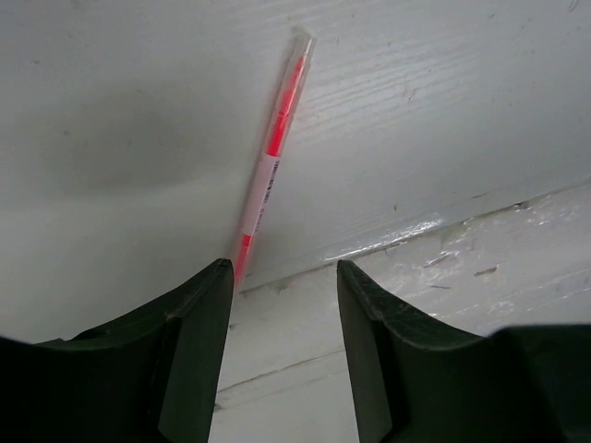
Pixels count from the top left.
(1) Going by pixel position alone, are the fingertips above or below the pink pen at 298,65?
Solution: below
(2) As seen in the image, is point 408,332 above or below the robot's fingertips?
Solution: below
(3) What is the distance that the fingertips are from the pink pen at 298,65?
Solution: roughly 8.8 centimetres
